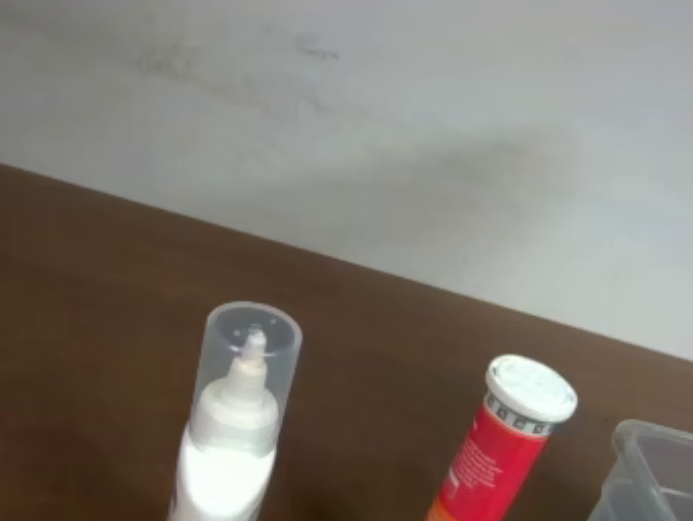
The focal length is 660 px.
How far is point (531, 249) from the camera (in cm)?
62.9
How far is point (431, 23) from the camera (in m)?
0.529
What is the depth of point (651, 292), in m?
0.657
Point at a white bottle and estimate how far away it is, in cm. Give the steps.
Position in the image: (255, 334)
Edges: (177, 478), (261, 497)
Apparent size = √((261 − 177)² + (497 − 478)²) = 86 px
Physical size ≈ 2.6 cm
Distance = focal length × physical size ÷ apparent size = 660 × 2.6 ÷ 86 = 20.0 cm
